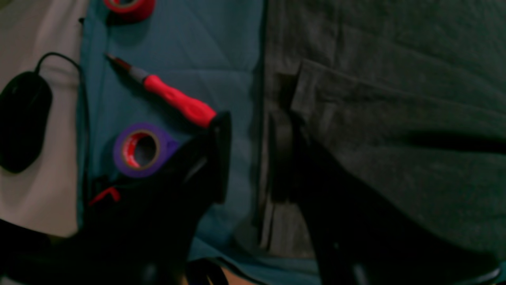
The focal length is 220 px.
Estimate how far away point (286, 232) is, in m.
0.185
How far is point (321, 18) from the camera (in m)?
0.203
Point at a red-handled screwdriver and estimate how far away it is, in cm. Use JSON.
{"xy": [194, 109], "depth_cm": 19.5}
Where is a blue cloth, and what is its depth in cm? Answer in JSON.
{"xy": [195, 44], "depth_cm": 21.9}
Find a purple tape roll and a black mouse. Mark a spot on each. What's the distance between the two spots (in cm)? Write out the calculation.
Purple tape roll: pixel (141, 130), depth ≈ 19.6 cm
Black mouse: pixel (27, 94), depth ≈ 21.9 cm
Difference across the image ≈ 13.9 cm
Depth difference = 21.9 − 19.6 = 2.3 cm
Straight-line distance = √(difference across the image² + depth difference²) = √(13.9² + 2.3²) = 14.1 cm
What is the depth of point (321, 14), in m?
0.204
